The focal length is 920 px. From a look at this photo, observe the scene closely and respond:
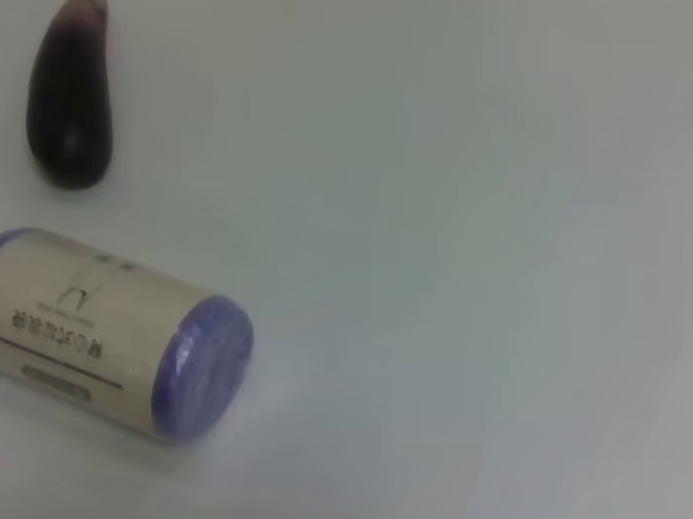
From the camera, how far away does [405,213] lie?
1.526ft

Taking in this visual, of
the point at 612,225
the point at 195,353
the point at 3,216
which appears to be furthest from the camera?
the point at 3,216

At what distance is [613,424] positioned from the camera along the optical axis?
38.8 cm

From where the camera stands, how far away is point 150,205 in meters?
0.48

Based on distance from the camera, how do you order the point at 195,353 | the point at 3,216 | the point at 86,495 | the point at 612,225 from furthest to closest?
1. the point at 3,216
2. the point at 612,225
3. the point at 86,495
4. the point at 195,353

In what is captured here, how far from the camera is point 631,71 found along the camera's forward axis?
50.9 centimetres

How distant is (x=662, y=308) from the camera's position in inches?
16.51

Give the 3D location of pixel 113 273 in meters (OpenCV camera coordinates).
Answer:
(-0.095, 0.006, 0.387)

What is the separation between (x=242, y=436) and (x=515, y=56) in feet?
0.88

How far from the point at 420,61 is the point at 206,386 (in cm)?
24.5

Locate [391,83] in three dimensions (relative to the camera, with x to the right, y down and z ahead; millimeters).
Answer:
(25, -99, 519)

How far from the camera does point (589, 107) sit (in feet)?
1.63

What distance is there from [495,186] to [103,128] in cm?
20.6

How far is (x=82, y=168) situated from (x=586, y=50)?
283mm

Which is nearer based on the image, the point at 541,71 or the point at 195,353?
the point at 195,353

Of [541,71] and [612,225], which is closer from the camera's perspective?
[612,225]

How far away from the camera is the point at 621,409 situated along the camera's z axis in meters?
0.39

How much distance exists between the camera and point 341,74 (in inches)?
20.78

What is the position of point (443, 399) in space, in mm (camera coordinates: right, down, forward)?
(42, 61, 403)

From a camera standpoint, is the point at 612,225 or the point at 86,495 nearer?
the point at 86,495

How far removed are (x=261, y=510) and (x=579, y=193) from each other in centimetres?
21.9

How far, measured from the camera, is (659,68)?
20.04 inches

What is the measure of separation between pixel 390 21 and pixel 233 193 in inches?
5.99
